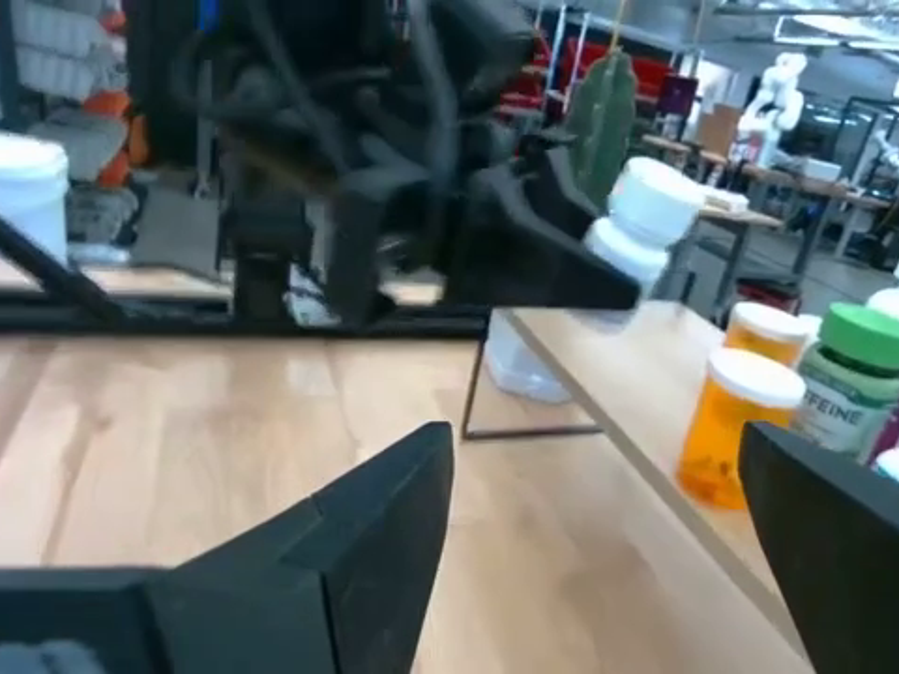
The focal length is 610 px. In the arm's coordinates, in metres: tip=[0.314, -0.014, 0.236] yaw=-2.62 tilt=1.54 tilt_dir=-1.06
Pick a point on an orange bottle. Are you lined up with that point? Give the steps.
Orange bottle: at (751, 392)
Going straight down, the gripper lands: below the picture
Offset right in the picture: about 0.093 m
Offset up in the picture: about 0.142 m
Picture right, in the arm's axes = (cos(yaw), sin(yaw)) = (cos(-2.62), sin(-2.62)) = (-0.867, -0.498)
Picture up, in the arm's axes = (-sin(yaw), cos(yaw)) = (0.498, -0.867)
Move = offset right * picture right + offset up * picture up = 0.093 * (-0.867, -0.498) + 0.142 * (0.498, -0.867) = (-0.010, -0.169) m
New position = tip + move = (0.314, -0.014) + (-0.010, -0.169) = (0.304, -0.183) m
Distance to move = sqrt((-0.010)^2 + (-0.169)^2) = 0.169 m
Lined up (within 0.02 m)? 0.169 >= 0.02, so no
